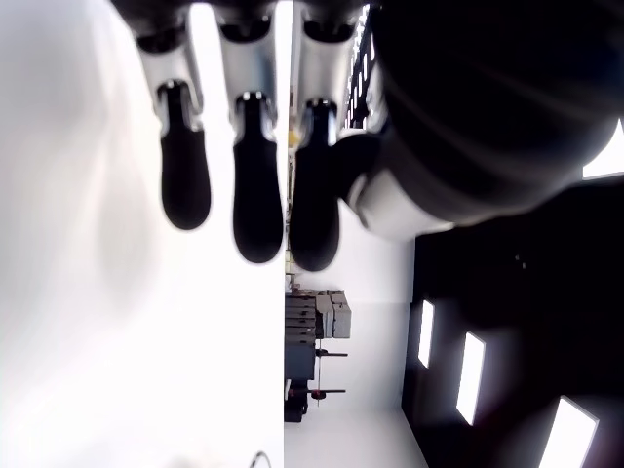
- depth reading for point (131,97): 11.3cm.
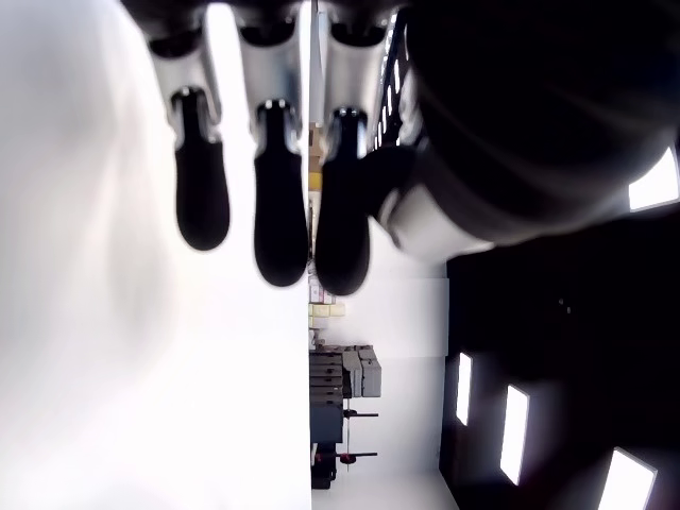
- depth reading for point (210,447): 17.6cm.
